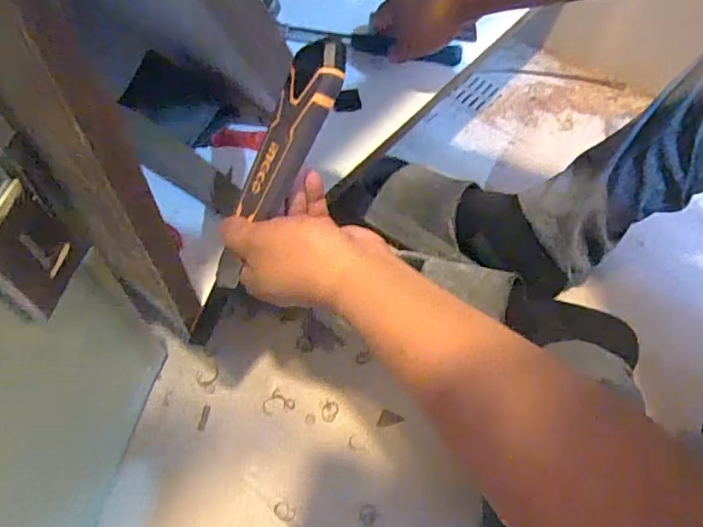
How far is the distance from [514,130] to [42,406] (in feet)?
2.358

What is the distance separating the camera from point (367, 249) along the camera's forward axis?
0.326 m

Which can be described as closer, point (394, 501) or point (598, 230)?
point (394, 501)

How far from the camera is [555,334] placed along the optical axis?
47.0 centimetres

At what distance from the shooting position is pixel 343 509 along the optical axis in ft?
1.596

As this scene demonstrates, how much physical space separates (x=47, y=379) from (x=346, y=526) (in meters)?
0.327

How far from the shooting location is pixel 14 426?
1.565 ft

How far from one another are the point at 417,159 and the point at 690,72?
32.2cm

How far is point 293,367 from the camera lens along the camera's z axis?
55.2 centimetres

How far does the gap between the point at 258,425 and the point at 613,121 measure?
0.697 meters

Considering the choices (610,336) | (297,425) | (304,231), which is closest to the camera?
(304,231)

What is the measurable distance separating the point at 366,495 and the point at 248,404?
15.2 cm

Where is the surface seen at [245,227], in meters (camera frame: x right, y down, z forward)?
(-0.072, -0.025, 0.343)

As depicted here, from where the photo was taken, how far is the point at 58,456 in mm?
485

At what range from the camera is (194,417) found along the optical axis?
528 mm

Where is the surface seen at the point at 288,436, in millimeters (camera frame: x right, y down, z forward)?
(-65, 178, 522)

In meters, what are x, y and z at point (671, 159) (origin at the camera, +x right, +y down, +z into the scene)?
(0.310, -0.101, 0.491)

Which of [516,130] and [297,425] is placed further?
[516,130]

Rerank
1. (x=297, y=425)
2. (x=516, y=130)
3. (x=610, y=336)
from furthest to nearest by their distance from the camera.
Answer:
(x=516, y=130) → (x=297, y=425) → (x=610, y=336)

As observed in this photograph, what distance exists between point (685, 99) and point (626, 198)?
0.105 m

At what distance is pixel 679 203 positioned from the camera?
0.520 m

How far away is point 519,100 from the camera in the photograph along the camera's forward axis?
832mm

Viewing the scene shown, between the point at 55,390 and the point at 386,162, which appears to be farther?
the point at 386,162
